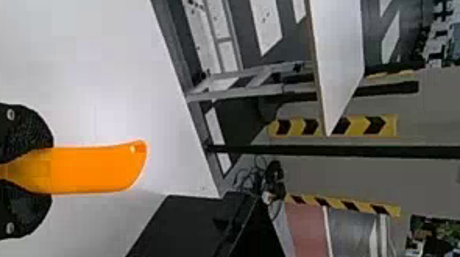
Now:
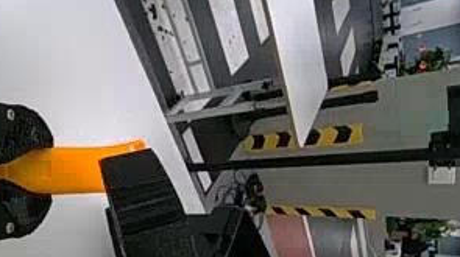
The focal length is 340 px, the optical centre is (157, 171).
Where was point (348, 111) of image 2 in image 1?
[383, 101]
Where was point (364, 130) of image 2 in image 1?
[398, 122]
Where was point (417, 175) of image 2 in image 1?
[451, 174]
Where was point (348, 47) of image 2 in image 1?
[391, 32]
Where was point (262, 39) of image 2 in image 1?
[298, 18]
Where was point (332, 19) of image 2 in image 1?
[378, 0]
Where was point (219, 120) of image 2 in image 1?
[244, 102]
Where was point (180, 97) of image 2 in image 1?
[205, 75]
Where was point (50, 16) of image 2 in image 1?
out of view
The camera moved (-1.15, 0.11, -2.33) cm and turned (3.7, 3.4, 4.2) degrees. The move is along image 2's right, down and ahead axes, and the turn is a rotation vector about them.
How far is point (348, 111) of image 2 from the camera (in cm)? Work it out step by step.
Match in image 1: (383, 101)
Lens distortion: small
Without the rotation = (383, 101) rotated by (-3.7, -3.4, -4.2) degrees = (348, 111)
Parallax in x = 348 - 348 = 0 px, too small to triangulate
Estimated depth ~ 230.8 cm
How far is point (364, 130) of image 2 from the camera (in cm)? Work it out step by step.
Match in image 1: (398, 122)
Lens distortion: small
Without the rotation = (398, 122) rotated by (-3.7, -3.4, -4.2) degrees = (364, 130)
Parallax in x = 364 - 364 = 0 px, too small to triangulate
Estimated depth ~ 215.8 cm
